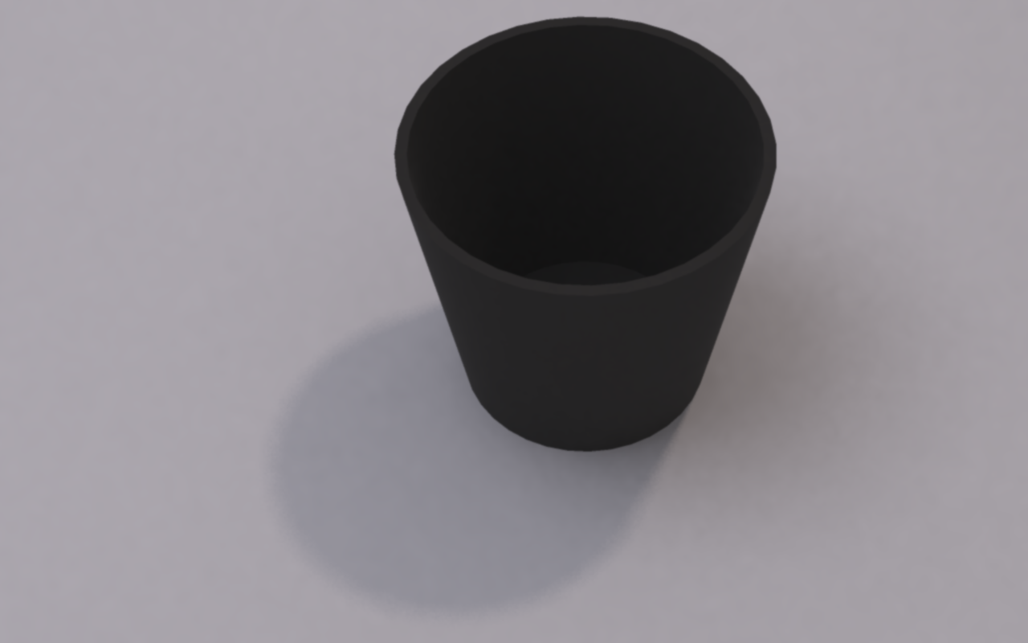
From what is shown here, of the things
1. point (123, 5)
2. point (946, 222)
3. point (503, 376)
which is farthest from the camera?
point (123, 5)

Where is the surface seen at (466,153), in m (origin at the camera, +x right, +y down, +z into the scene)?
(-0.012, -0.042, 0.570)

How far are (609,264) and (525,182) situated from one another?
0.037 metres

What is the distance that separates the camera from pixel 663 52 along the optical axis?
560mm

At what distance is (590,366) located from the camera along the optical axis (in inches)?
21.08

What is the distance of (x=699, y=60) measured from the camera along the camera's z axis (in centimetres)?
55.4

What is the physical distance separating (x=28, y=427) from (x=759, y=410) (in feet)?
0.619

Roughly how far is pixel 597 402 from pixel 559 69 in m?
0.085

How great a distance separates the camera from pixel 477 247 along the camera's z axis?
588 millimetres

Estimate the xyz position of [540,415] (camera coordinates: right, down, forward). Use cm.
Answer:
(0.7, 2.3, 56.2)

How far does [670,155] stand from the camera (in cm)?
57.8

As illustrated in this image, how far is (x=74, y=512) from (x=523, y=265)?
0.134m

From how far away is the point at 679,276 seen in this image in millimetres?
509

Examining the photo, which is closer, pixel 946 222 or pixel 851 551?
pixel 851 551

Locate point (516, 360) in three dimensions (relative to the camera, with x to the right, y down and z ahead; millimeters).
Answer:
(0, 9, 541)

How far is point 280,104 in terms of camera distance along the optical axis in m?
0.656

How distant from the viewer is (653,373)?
0.546 meters

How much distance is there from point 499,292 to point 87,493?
129 mm

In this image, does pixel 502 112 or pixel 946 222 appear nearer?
pixel 502 112

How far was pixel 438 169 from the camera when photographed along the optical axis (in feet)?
1.835

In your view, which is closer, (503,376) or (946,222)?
(503,376)

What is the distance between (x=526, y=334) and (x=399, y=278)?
0.308ft

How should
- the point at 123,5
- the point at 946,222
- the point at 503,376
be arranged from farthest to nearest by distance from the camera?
1. the point at 123,5
2. the point at 946,222
3. the point at 503,376
